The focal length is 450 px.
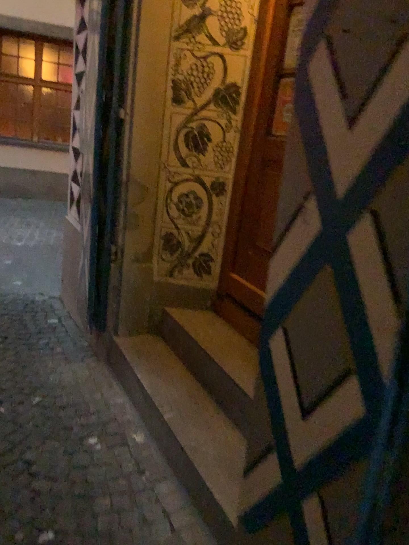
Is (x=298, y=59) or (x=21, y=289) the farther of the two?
(x=21, y=289)

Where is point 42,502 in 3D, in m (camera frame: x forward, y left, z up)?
(1.70, 0.60, -0.89)

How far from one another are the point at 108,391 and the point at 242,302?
871mm

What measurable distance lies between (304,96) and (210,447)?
1.41m

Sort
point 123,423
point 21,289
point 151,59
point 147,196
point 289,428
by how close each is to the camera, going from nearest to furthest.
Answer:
point 289,428, point 123,423, point 151,59, point 147,196, point 21,289

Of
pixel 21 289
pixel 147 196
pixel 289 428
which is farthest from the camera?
pixel 21 289

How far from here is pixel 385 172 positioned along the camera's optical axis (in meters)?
0.77

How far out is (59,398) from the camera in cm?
238

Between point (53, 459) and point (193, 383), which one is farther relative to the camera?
point (193, 383)

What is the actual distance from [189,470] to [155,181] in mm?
1503

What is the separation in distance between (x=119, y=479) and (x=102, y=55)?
6.93ft

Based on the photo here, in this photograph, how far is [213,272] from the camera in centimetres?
269

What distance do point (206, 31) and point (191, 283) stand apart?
1362 millimetres

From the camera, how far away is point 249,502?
1464 millimetres

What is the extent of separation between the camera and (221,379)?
6.91ft

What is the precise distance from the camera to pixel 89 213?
263 cm

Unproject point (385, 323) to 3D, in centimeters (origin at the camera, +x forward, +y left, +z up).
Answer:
(81, -32, -10)

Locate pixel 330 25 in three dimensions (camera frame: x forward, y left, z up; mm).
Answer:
(849, -237, 452)

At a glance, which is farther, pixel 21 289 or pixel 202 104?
pixel 21 289

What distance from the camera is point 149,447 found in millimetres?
2023

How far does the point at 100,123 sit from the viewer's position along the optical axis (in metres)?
2.56

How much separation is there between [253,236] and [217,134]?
0.60 m

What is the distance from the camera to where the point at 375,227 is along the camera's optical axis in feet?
2.62
